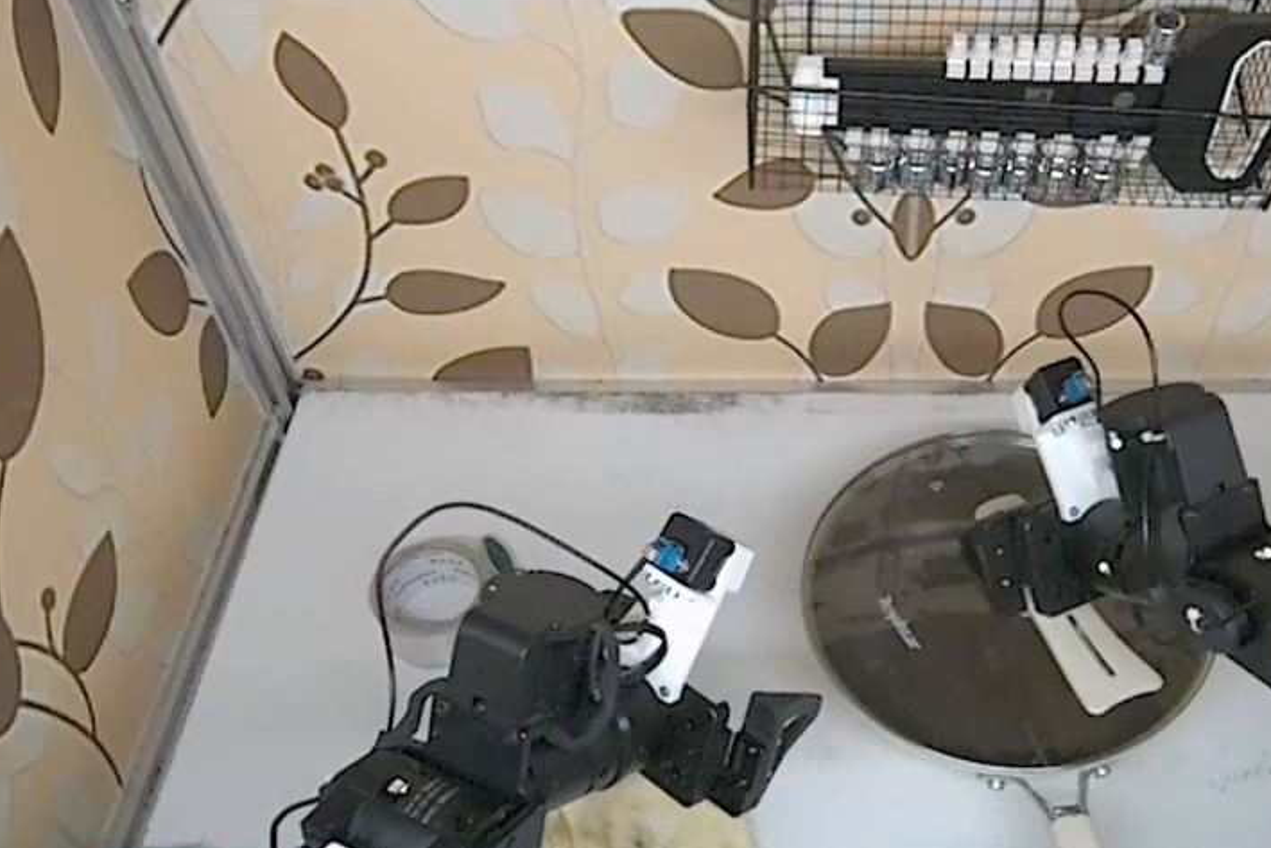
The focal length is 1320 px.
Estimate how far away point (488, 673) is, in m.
0.58
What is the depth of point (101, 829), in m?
1.00
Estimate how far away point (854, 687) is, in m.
0.92
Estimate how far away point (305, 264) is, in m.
1.16
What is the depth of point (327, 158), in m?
1.08
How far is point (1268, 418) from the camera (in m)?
1.24
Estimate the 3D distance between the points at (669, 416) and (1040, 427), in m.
0.50
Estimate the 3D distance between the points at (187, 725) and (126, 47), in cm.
51.0
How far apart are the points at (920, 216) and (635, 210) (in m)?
0.24
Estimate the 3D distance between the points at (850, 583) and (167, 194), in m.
0.64
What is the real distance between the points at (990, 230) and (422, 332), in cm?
52.5
